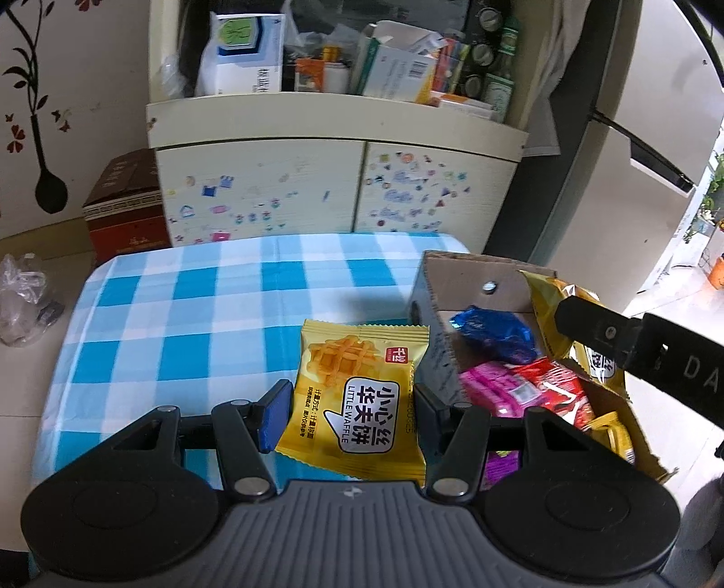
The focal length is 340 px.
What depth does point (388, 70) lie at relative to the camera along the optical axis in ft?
1.05

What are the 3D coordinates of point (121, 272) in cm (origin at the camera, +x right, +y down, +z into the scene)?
(-30.8, -5.3, 37.2)

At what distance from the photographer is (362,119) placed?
36.4 cm

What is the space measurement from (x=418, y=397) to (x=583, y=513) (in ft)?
0.30

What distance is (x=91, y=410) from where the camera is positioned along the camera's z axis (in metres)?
0.24

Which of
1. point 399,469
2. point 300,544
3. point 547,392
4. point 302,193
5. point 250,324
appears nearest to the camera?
point 300,544

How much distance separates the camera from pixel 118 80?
20.44 inches

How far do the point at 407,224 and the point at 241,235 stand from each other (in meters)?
0.24

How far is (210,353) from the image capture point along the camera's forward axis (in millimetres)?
307

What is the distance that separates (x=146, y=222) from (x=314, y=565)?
65.9 cm

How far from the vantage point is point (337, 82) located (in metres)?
0.35

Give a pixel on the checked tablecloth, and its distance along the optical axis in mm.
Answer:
(190, 317), 336 mm

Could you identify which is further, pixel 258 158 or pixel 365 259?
pixel 365 259

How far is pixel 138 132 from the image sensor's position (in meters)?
0.64

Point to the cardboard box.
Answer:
[457, 276]

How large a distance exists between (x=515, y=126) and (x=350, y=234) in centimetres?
32.6

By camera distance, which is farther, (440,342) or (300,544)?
(440,342)

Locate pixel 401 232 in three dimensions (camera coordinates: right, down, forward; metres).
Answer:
(0.076, -0.121, 0.506)

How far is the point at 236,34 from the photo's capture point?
0.27 m
